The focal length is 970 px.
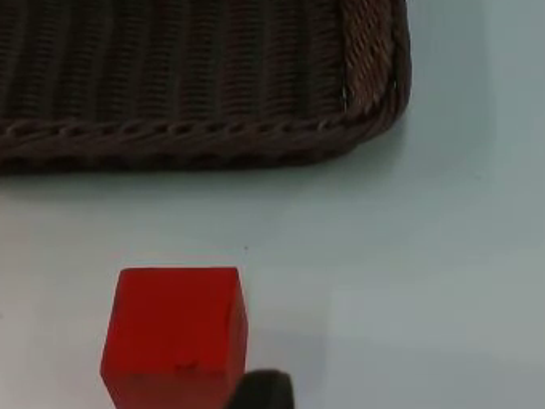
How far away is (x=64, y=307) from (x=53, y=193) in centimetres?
6.9

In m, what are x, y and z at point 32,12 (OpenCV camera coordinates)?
(-0.136, -0.110, 0.565)

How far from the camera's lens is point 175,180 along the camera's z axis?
1.639 ft

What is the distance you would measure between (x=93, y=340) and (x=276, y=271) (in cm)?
8.7

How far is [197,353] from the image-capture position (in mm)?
384

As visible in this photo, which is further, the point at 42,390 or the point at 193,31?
the point at 193,31

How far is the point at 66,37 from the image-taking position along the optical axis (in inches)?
21.65

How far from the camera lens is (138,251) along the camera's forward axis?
1.558 feet

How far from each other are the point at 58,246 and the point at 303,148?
132 mm

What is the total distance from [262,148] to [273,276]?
0.061m

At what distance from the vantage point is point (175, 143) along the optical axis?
44.3 centimetres

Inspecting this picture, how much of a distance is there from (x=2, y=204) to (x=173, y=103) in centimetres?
9.9

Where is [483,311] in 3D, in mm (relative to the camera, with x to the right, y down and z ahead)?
(95, 48, 435)

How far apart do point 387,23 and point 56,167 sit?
0.585ft

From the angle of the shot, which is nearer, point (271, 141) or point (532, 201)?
point (271, 141)

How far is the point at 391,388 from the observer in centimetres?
41.7

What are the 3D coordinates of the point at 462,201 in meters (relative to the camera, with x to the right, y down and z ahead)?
(0.093, -0.001, 0.474)

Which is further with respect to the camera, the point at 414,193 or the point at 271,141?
the point at 414,193

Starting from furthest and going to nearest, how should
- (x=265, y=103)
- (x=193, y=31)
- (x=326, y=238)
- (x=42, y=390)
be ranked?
(x=193, y=31), (x=265, y=103), (x=326, y=238), (x=42, y=390)

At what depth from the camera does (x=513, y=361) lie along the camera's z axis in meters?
0.419

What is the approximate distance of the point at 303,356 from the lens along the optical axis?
43.2 centimetres

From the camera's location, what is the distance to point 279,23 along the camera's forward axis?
545 mm

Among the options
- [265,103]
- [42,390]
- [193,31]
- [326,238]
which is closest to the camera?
[42,390]
